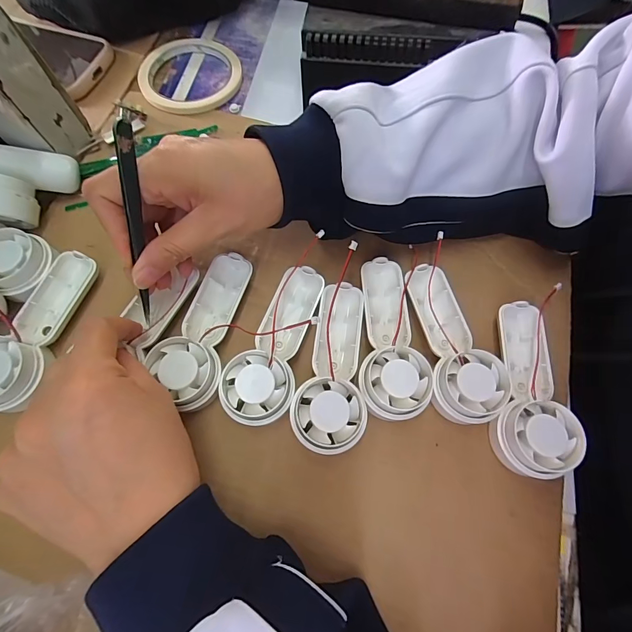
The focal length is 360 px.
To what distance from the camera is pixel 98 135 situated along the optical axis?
1.049 feet

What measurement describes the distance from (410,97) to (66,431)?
0.254m

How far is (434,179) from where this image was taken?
0.241 metres

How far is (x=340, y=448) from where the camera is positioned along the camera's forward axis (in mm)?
221

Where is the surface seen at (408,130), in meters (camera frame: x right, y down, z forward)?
(0.055, -0.111, 0.218)

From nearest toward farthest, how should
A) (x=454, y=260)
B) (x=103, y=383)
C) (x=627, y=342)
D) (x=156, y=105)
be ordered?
(x=103, y=383) < (x=627, y=342) < (x=454, y=260) < (x=156, y=105)

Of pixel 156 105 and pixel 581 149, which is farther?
pixel 156 105

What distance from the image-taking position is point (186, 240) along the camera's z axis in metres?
0.211

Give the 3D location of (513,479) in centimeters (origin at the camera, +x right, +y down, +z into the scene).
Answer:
(12.5, 10.4, 23.0)

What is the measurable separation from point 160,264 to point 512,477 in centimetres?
25.5

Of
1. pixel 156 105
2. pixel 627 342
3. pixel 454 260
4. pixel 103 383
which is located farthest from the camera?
pixel 156 105

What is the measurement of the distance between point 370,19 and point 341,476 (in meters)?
0.315

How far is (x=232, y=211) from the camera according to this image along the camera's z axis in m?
0.208

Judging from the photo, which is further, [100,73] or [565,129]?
[100,73]

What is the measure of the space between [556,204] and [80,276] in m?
0.331

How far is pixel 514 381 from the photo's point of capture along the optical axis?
25.1cm

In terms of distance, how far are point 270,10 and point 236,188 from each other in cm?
31.9

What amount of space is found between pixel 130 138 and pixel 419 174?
168mm

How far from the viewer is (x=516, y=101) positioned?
228 mm

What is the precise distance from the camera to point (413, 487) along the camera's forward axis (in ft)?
0.756

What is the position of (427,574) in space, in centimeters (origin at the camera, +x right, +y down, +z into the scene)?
(6.6, 15.3, 21.5)

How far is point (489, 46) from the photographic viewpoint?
0.232m

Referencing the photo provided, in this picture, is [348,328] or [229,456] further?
[348,328]
